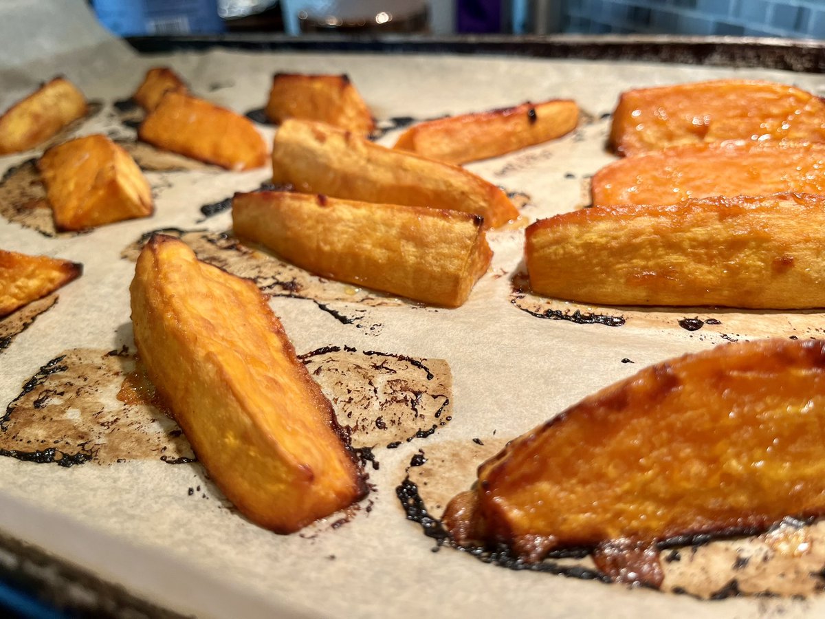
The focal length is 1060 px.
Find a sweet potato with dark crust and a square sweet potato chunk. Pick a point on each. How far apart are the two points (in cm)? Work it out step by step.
Sweet potato with dark crust: at (239, 389), depth ≈ 20.4 cm
Square sweet potato chunk: at (93, 183), depth ≈ 30.5 cm
Offset across the image ≈ 7.8 cm
Depth offset = 30.5 − 20.4 = 10.1 cm
Straight-line distance = √(offset across the image² + depth offset²) = √(7.8² + 10.1²) = 12.8 cm
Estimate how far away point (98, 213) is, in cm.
30.6
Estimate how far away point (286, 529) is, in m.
0.20
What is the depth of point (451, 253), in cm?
25.3
